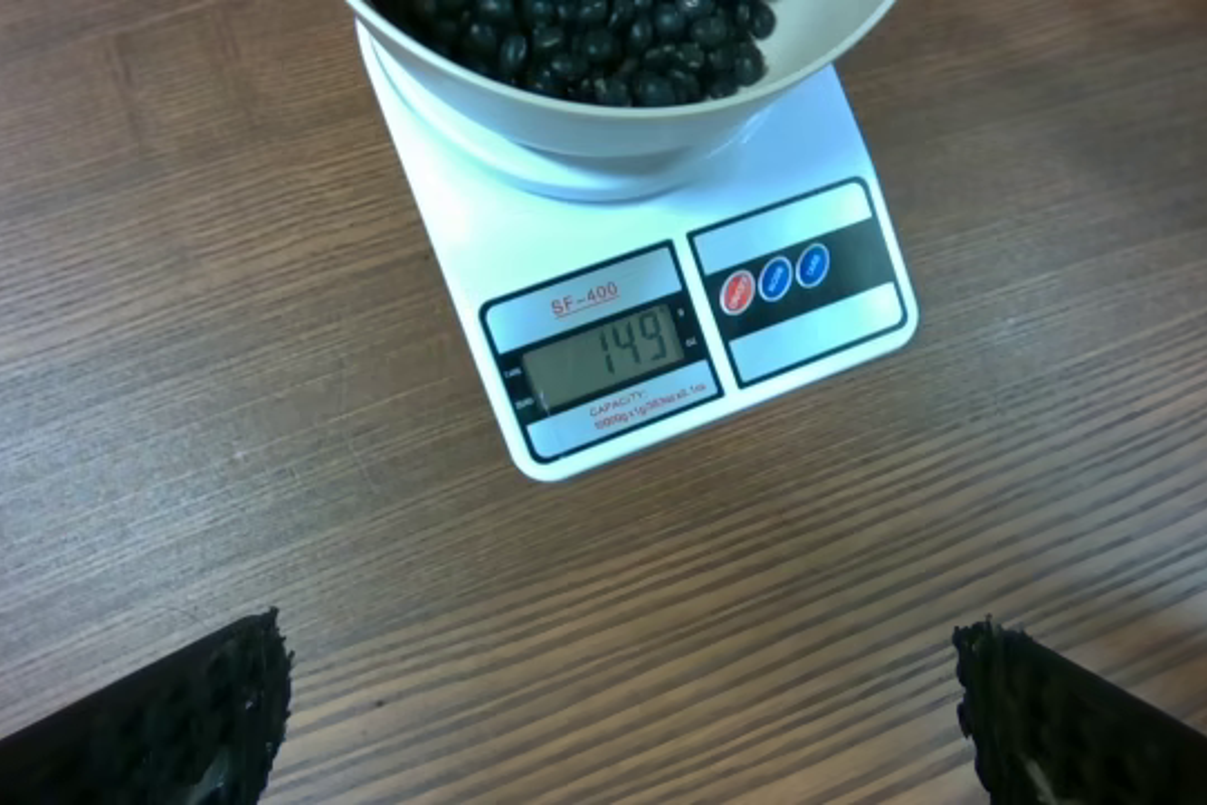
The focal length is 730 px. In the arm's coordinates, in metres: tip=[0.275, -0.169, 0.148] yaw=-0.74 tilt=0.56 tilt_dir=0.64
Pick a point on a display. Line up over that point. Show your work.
Display: pixel (626, 347)
Going straight down, the gripper lands at: (581, 544)
Offset right in the image ~ 0.013 m
Offset up in the image ~ 0.066 m
Image right, in the arm's axes = (cos(yaw), sin(yaw)) = (cos(-0.74), sin(-0.74)) = (0.738, -0.674)
Image up, in the arm's axes = (-sin(yaw), cos(yaw)) = (0.674, 0.738)
Move = offset right * image right + offset up * image up = 0.013 * (0.738, -0.674) + 0.066 * (0.674, 0.738) = (0.054, 0.040) m
Goal = tip + move = (0.275, -0.169) + (0.054, 0.040) = (0.329, -0.129) m
Length of the move = sqrt(0.054**2 + 0.040**2) = 0.067 m
Lined up before moving (within 0.02 m)? 0.067 >= 0.02, so no
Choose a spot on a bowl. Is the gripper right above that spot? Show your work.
Bowl: pixel (562, 126)
Going straight down, the gripper lands at: (581, 544)
Offset right in the image ~ -0.011 m
Offset up in the image ~ 0.105 m
Image right, in the arm's axes = (cos(yaw), sin(yaw)) = (cos(-0.74), sin(-0.74)) = (0.738, -0.674)
Image up, in the arm's axes = (-sin(yaw), cos(yaw)) = (0.674, 0.738)
Move = offset right * image right + offset up * image up = -0.011 * (0.738, -0.674) + 0.105 * (0.674, 0.738) = (0.063, 0.085) m
Goal = tip + move = (0.275, -0.169) + (0.063, 0.085) = (0.338, -0.084) m
Length of the move = sqrt(0.063**2 + 0.085**2) = 0.106 m
Lined up (within 0.02 m)? 0.106 >= 0.02, so no
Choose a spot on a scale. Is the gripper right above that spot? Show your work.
Scale: pixel (680, 280)
Going straight down, the gripper lands at: (581, 544)
Offset right in the image ~ 0.030 m
Offset up in the image ~ 0.089 m
Image right, in the arm's axes = (cos(yaw), sin(yaw)) = (cos(-0.74), sin(-0.74)) = (0.738, -0.674)
Image up, in the arm's axes = (-sin(yaw), cos(yaw)) = (0.674, 0.738)
Move = offset right * image right + offset up * image up = 0.030 * (0.738, -0.674) + 0.089 * (0.674, 0.738) = (0.082, 0.045) m
Goal = tip + move = (0.275, -0.169) + (0.082, 0.045) = (0.357, -0.124) m
Length of the move = sqrt(0.082**2 + 0.045**2) = 0.094 m
Lined up (within 0.02 m)? 0.094 >= 0.02, so no
